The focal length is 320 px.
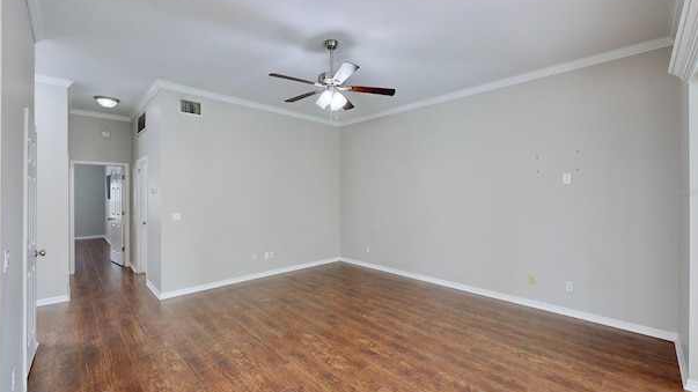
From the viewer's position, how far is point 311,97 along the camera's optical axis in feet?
16.2

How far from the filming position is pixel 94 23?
2.70 meters

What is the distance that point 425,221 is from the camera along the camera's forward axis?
5150mm

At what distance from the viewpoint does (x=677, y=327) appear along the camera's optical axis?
121 inches

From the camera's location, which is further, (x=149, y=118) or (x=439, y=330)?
(x=149, y=118)

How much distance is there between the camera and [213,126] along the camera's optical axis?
4.78 meters

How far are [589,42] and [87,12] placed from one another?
452cm

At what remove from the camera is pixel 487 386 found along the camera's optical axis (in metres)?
2.42

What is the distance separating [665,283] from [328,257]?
188 inches

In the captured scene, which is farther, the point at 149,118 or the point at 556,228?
the point at 149,118

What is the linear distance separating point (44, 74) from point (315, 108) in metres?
3.61

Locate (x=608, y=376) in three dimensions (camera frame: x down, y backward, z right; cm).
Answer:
(142, -257, 203)

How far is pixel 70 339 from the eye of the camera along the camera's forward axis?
10.2 feet

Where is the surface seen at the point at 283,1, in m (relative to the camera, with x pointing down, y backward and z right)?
(-1.50, -2.43, -0.51)

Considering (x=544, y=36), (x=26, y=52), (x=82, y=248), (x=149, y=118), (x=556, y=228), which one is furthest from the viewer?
(x=82, y=248)

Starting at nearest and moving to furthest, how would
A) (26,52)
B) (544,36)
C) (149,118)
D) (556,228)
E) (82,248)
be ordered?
(26,52)
(544,36)
(556,228)
(149,118)
(82,248)

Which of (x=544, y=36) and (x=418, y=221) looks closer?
(x=544, y=36)

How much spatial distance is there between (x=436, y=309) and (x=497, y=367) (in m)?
1.27

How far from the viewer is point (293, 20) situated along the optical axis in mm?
2693

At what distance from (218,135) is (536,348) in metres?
4.77

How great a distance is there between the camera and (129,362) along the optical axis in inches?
107

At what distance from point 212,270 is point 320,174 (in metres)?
2.64

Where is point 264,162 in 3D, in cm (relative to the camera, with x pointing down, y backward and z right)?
(-58, -542, -146)
